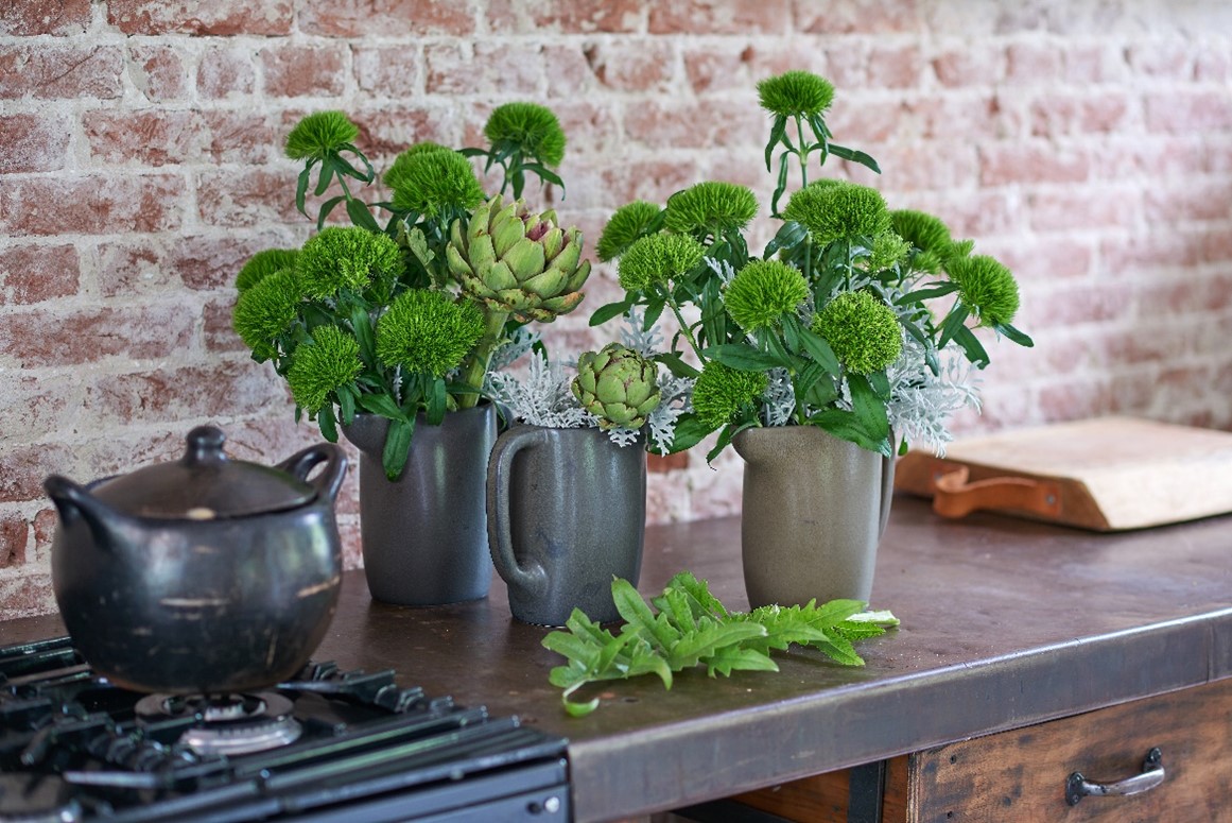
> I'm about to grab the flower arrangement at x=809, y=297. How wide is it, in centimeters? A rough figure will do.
40 cm
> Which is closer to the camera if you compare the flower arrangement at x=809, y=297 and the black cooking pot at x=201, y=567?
the black cooking pot
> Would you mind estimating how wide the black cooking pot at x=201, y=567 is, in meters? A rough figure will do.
0.22 m
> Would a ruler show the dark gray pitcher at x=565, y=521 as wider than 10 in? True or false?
false
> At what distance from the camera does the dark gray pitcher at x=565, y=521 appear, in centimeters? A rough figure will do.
219 cm
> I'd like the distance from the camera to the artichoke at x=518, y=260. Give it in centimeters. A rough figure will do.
216 cm
